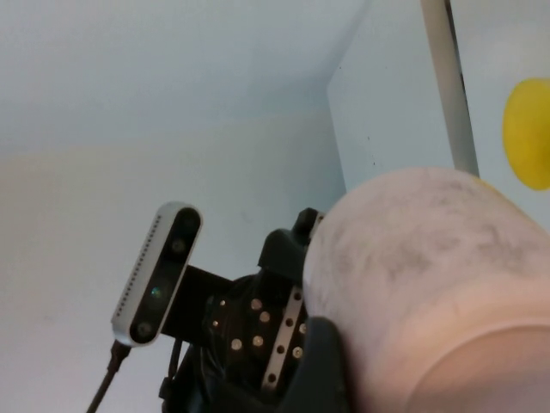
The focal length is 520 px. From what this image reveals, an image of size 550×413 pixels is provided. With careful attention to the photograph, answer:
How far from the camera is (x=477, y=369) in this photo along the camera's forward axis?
0.290 ft

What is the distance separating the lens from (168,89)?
1.08 meters

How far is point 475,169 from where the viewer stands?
2.268 ft

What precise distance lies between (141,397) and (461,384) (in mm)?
1330

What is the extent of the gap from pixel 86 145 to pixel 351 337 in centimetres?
136.1

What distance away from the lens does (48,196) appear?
1.29 metres

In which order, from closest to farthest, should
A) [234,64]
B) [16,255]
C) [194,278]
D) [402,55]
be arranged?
[194,278] < [402,55] < [234,64] < [16,255]

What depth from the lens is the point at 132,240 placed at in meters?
1.33

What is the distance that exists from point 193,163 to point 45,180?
14.29 inches

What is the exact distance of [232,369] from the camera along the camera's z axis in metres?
0.28

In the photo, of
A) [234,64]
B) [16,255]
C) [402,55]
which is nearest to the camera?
[402,55]

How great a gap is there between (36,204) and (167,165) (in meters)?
0.33

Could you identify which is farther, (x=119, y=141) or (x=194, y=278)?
(x=119, y=141)

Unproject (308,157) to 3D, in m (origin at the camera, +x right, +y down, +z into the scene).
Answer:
(0.099, -0.166, 1.444)

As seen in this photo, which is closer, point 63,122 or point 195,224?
point 195,224

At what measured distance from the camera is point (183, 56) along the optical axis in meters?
0.94

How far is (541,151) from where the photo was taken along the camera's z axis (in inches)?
15.33

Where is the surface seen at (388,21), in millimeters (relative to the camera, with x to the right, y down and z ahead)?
(177, -301, 805)

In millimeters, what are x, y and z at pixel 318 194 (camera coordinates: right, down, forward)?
(126, -64, 1454)

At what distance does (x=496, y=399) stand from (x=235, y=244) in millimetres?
1320

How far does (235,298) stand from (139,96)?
89.0cm

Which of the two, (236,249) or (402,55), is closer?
(402,55)

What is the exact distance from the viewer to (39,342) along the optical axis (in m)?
1.28
